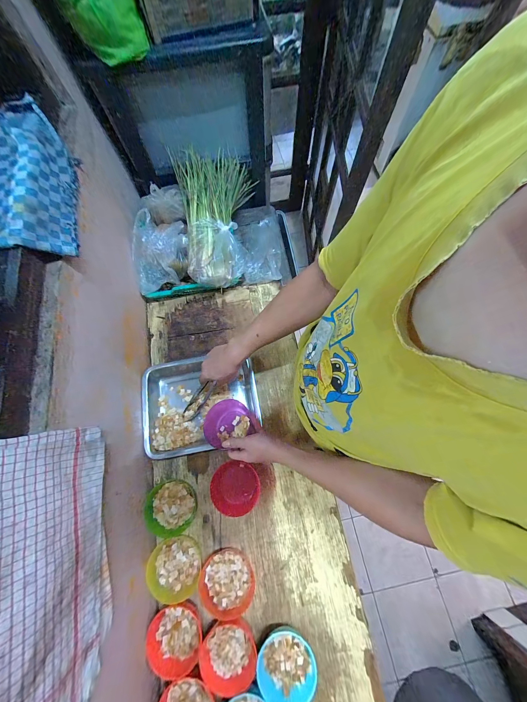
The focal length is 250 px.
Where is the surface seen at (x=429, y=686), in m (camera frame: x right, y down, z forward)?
(0.664, 1.341, 0.985)

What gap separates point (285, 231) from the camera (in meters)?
1.016

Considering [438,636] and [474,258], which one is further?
[438,636]

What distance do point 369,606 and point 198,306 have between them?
1.493 meters

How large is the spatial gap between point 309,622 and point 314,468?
1.255ft

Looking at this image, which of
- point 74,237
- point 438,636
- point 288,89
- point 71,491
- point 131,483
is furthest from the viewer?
point 288,89

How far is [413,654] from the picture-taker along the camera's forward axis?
3.439ft

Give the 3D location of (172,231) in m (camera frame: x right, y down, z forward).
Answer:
(-0.279, -0.366, 0.757)

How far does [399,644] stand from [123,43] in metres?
2.273

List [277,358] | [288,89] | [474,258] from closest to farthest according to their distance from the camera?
[474,258] → [277,358] → [288,89]

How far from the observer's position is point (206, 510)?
23.86 inches

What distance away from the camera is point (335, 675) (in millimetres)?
504

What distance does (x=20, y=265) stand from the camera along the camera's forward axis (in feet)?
1.362

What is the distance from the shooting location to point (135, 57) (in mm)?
631

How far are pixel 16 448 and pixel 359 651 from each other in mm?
739

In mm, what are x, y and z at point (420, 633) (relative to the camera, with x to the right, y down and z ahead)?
(685, 1233, 1075)

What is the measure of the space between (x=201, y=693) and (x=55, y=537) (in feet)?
1.560

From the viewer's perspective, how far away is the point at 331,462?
0.432m

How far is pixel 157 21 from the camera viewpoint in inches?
24.55

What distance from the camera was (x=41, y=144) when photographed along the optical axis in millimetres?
504

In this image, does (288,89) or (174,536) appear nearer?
(174,536)

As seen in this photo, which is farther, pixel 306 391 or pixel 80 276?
pixel 80 276

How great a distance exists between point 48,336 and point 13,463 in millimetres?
197
